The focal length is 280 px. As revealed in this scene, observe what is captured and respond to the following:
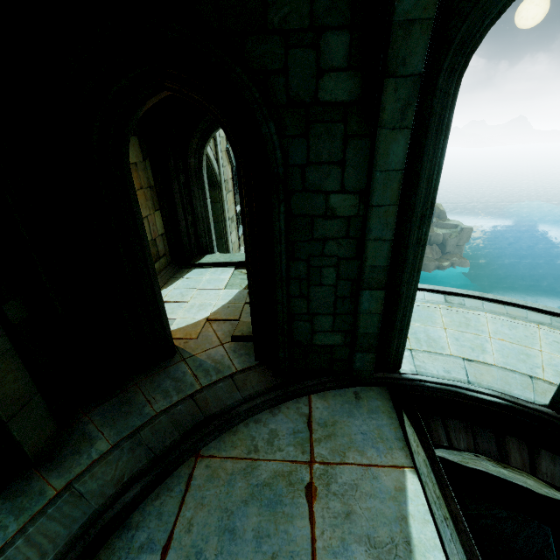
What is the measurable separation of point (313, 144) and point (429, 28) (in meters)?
1.47

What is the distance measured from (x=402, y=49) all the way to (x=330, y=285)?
285 centimetres

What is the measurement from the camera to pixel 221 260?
10.1 m

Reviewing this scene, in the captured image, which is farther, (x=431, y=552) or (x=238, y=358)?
(x=238, y=358)

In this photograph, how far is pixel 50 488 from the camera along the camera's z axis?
363cm

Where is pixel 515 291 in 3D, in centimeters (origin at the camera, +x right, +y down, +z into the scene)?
(4082, 204, 4847)

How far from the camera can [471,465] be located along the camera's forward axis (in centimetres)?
415

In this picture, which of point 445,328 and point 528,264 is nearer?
point 445,328

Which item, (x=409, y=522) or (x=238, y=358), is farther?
(x=238, y=358)

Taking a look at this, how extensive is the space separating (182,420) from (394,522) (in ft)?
10.4

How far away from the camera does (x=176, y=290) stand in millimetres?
8383

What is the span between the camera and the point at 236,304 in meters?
7.55

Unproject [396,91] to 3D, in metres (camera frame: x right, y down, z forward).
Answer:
(1.25, -2.03, 3.01)

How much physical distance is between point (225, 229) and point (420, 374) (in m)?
11.4

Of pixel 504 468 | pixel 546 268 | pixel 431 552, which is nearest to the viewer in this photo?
pixel 431 552

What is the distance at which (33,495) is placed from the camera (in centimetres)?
356

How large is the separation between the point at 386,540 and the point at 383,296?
2.89 meters

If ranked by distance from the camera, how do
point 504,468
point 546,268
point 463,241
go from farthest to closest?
point 546,268 > point 463,241 > point 504,468

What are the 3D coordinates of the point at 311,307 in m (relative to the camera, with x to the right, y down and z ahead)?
(0.51, 0.44, 4.46)

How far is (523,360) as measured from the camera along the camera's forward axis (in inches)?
212

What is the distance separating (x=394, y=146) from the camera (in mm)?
3301

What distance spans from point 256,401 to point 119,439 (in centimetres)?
211

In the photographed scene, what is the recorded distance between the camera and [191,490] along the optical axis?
361 cm
